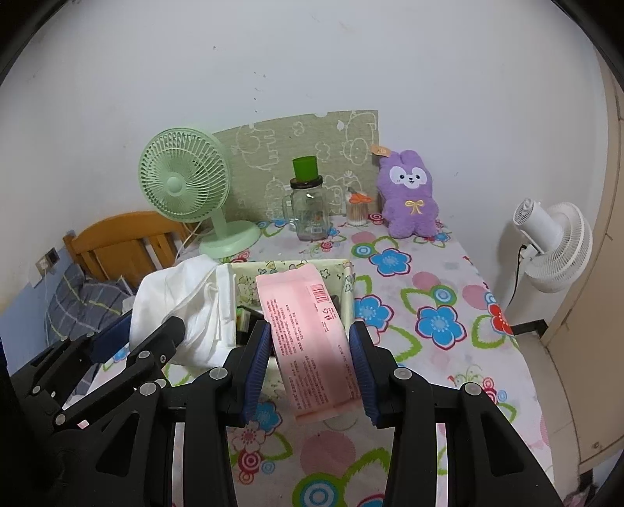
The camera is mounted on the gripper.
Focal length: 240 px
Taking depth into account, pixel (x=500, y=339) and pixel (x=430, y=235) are 0.293 metres apart.
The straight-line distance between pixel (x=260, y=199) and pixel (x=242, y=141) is 0.175 metres.
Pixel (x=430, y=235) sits 0.489 metres from the camera.
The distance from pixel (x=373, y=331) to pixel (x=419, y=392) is 0.266 metres.
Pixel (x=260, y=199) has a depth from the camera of 0.649 metres.
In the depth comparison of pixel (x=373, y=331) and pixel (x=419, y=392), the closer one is pixel (x=419, y=392).
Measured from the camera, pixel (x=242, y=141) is 0.552 metres away.
